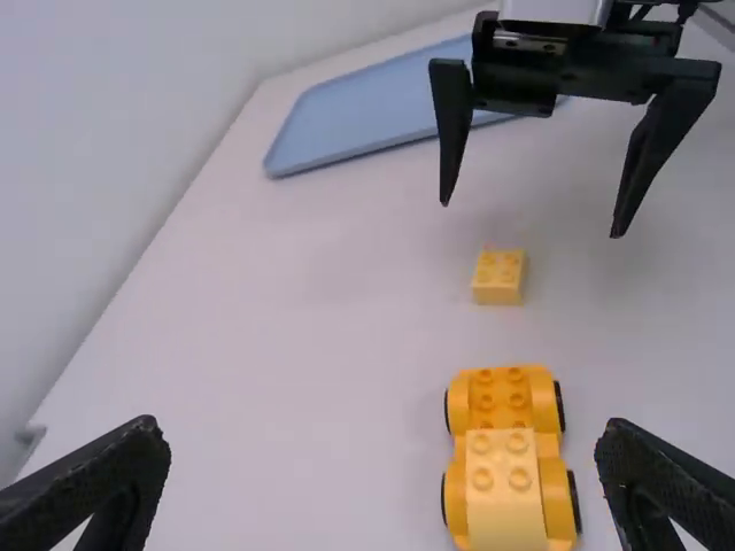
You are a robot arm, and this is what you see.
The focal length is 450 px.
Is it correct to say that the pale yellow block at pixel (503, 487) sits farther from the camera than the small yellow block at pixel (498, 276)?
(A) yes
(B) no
(B)
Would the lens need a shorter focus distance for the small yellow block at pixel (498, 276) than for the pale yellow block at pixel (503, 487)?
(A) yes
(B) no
(B)
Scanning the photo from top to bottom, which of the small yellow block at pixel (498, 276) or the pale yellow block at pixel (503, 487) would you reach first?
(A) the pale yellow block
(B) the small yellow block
(B)
